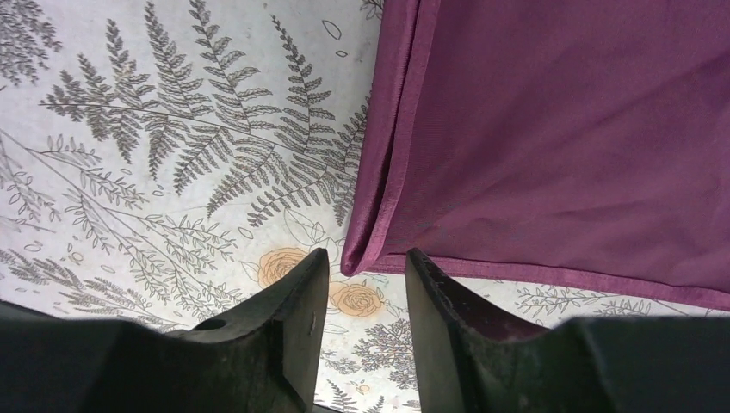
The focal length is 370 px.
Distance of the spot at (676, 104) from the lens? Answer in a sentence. The distance from the camera to the spot at (676, 104) is 147 mm.
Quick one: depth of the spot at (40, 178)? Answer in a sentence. By my estimate, the spot at (40, 178) is 180 mm from the camera.
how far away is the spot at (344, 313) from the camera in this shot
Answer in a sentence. The picture puts the spot at (344, 313) at a depth of 226 mm.
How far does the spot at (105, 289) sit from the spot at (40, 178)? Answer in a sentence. Between the spot at (40, 178) and the spot at (105, 289), the distance is 75 mm.
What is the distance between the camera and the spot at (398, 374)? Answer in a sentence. From the viewpoint of this photo, the spot at (398, 374) is 258 mm away.
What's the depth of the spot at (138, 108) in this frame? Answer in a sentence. The spot at (138, 108) is at a depth of 159 mm.
